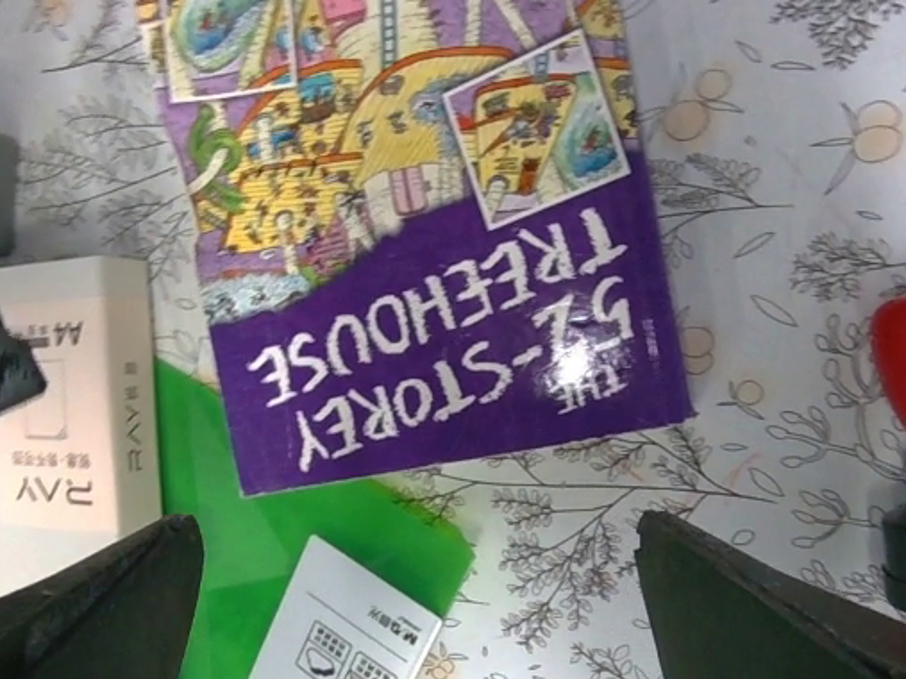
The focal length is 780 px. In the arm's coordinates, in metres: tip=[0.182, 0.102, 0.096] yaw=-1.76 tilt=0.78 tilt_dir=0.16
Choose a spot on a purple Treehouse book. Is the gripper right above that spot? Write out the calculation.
Purple Treehouse book: at (433, 272)
Where the gripper would land: (520, 452)
Gap right in the image ≈ -0.019 m
Gap up in the image ≈ 0.053 m
Image right, in the arm's axes = (cos(yaw), sin(yaw)) = (cos(-1.76), sin(-1.76)) = (-0.188, -0.982)
Image up, in the arm's axes = (-sin(yaw), cos(yaw)) = (0.982, -0.188)
Move = gap right × image right + gap up × image up = -0.019 × (-0.188, -0.982) + 0.053 × (0.982, -0.188) = (0.056, 0.009) m
Goal = tip + move = (0.182, 0.102) + (0.056, 0.009) = (0.238, 0.111) m
Distance to move = √(0.056² + 0.009²) = 0.057 m
Lined up (within 0.02 m)? 0.057 ≥ 0.02, so no
